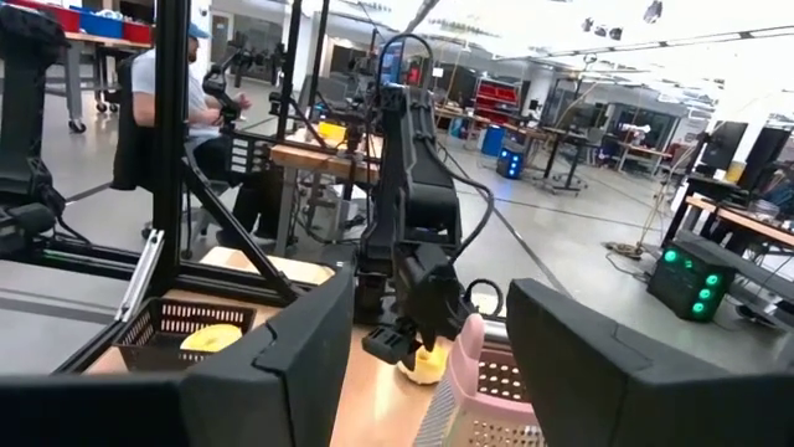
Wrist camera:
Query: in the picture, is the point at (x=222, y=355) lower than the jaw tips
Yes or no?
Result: Yes.
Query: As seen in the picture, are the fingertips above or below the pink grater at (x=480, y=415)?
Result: The fingertips appear above the pink grater at (x=480, y=415) in the picture.
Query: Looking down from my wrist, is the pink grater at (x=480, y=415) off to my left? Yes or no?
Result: No.
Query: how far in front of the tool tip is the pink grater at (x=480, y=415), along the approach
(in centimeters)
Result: 16.4 cm more.
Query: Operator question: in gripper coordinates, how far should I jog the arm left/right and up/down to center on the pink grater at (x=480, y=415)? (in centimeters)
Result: It's 6.2 cm right and 21.8 cm down in the gripper's frame.
